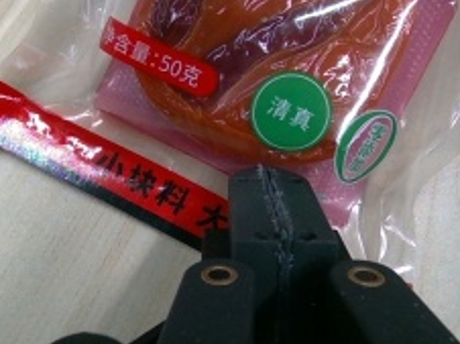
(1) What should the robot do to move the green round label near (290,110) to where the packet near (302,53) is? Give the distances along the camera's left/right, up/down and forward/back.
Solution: Right 0.3 centimetres; up 1.1 centimetres; forward 0.0 centimetres
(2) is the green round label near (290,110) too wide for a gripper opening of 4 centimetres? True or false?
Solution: False
